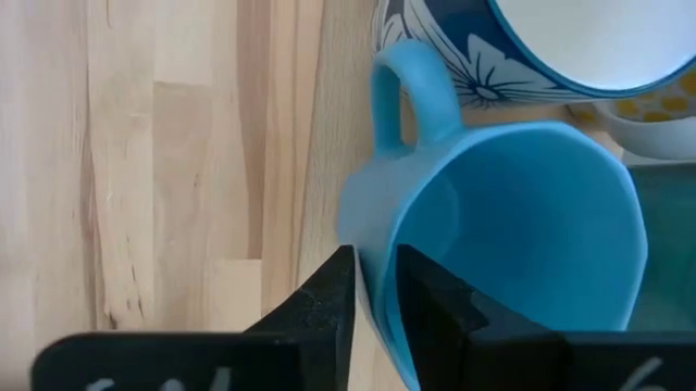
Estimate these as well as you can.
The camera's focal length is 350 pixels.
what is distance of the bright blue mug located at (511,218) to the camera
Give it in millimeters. 152 millimeters.
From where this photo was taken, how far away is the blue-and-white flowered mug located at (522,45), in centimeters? 8.2 centimeters.
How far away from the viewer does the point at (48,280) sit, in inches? 11.4 inches.
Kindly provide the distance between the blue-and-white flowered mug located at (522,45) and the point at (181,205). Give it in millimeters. 293 millimeters.
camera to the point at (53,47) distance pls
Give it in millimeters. 269 millimeters.
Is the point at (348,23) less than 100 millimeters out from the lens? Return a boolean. False
